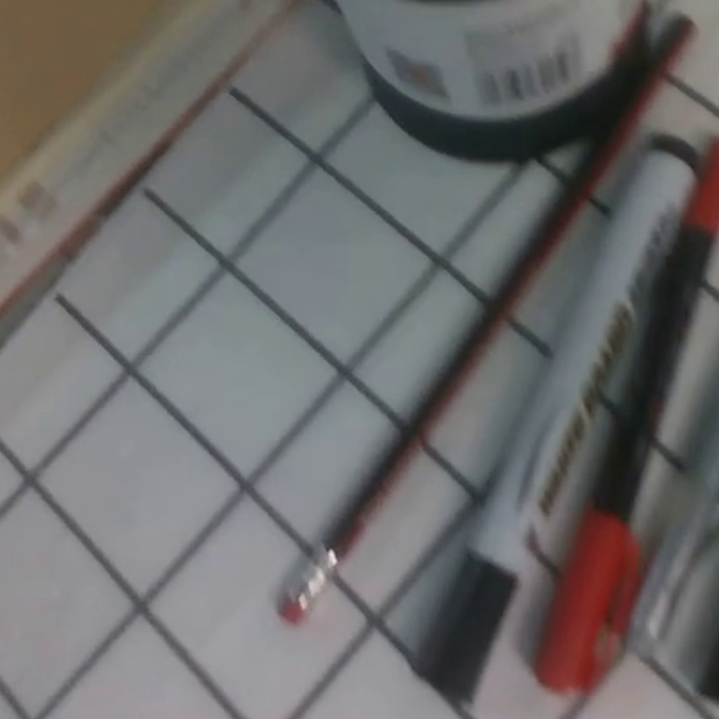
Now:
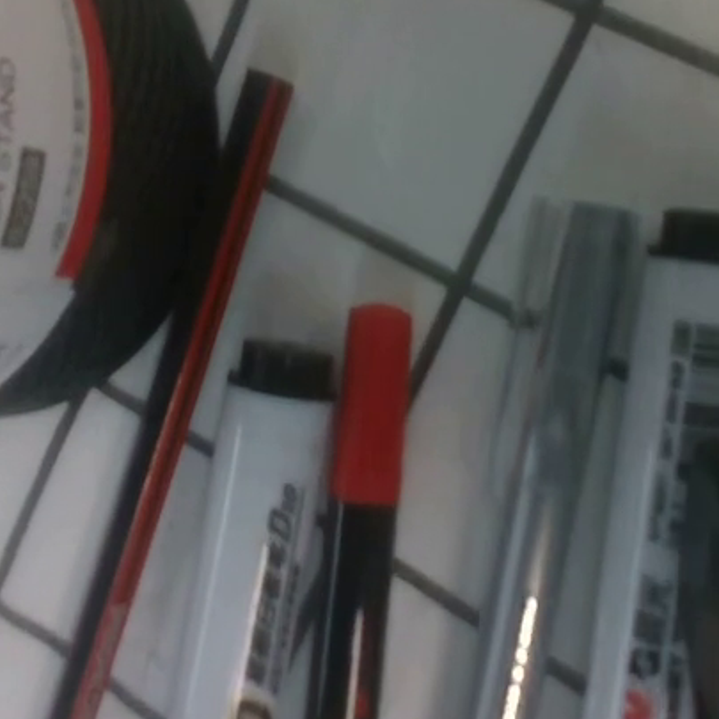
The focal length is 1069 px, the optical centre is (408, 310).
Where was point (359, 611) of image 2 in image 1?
[674, 296]
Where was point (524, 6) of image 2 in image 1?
out of view
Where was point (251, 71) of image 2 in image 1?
[671, 23]
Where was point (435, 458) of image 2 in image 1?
out of view
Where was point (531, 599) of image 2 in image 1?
out of view
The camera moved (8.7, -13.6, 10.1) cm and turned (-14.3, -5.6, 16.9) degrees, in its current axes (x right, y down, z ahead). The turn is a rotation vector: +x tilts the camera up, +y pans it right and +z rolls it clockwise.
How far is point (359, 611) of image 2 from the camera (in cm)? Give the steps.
Match in image 1: (674, 296)
Lens distortion: small
Without the rotation = (674, 296) rotated by (14.3, 5.6, -16.9) degrees = (744, -79)
Parallax in y = -79 - 611 = -690 px
Pixels from centre = -79 - 310 = -389 px
Depth = (focal length · move down - pixels from centre · move ahead) / parallax = (1069 · (-13.6) - (-389) · 10.1) / (-690) = (-14538.4 - (-3928.9)) / (-690) = -10609.5 / (-690) = 15.4 cm
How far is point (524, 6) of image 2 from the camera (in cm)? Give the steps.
Match in image 1: out of view, so can't triangulate
Estimated depth ≈ 14.8 cm
